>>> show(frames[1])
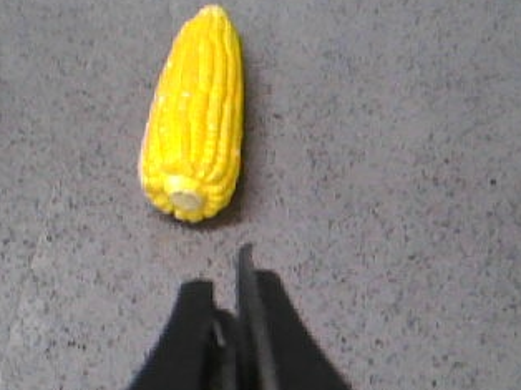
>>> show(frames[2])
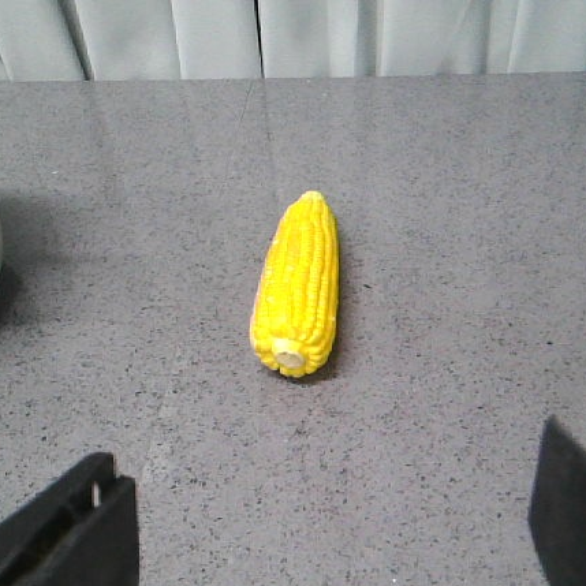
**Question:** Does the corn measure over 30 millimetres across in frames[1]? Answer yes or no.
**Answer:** yes

